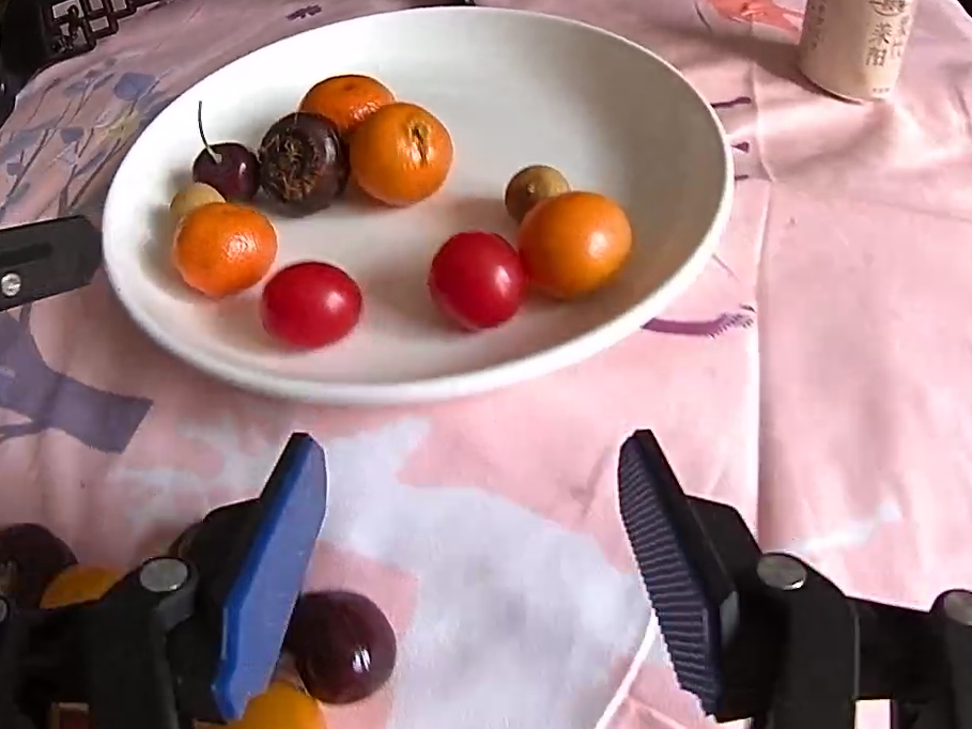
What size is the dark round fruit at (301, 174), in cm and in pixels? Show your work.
Real span ≈ 4.1 cm
Edge pixels: (300, 215), (303, 113)
Span in the image = √((303 - 300)² + (215 - 113)²) = 102 px
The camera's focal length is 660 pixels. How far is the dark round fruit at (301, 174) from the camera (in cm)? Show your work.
Depth = focal length × real span / span in the image = 660 × 4.1 / 102 = 26.5 cm
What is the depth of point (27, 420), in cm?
20.8
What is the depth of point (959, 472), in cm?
16.4
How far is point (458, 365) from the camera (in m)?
0.209
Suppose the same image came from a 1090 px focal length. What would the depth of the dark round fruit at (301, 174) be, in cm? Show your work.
Depth = focal length × real span / span in the image = 1090 × 4.1 / 102 = 43.8 cm
